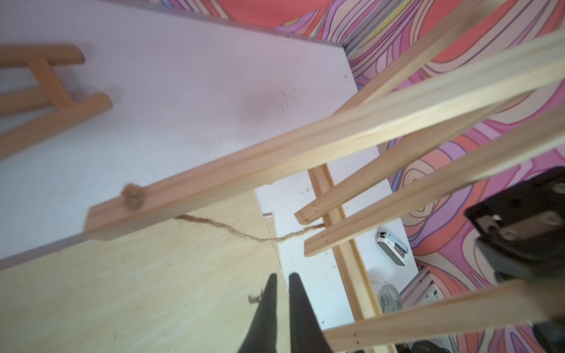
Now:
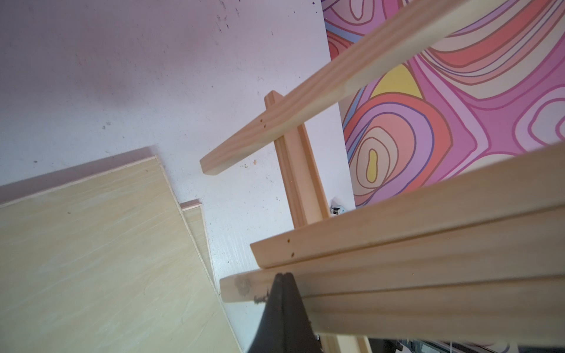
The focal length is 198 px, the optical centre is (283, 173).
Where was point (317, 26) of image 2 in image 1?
[351, 90]
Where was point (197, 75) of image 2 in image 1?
[271, 136]
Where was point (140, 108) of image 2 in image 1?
hidden
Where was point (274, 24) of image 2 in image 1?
[317, 97]
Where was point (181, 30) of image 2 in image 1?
[262, 114]
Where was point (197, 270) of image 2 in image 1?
[272, 258]
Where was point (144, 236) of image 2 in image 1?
[244, 229]
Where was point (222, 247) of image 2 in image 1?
[286, 248]
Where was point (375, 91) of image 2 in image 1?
hidden
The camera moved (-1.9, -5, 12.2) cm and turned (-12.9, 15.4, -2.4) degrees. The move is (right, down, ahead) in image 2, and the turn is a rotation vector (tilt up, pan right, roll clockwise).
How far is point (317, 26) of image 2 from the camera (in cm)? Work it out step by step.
In image 1: (351, 90)
Lens distortion: small, but non-square pixels can throw off triangulation
Estimated depth: about 47.2 cm
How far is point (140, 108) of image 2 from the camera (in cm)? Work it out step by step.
In image 1: hidden, so can't triangulate
Estimated depth: about 21.7 cm
